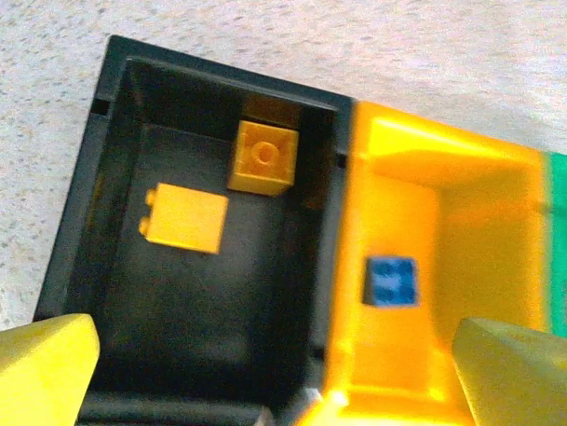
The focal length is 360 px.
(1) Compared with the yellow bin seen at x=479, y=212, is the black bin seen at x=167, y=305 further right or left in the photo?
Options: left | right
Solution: left
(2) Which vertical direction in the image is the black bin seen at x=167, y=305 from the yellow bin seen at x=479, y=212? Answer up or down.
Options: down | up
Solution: down
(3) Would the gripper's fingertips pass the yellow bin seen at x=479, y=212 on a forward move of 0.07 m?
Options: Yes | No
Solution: No
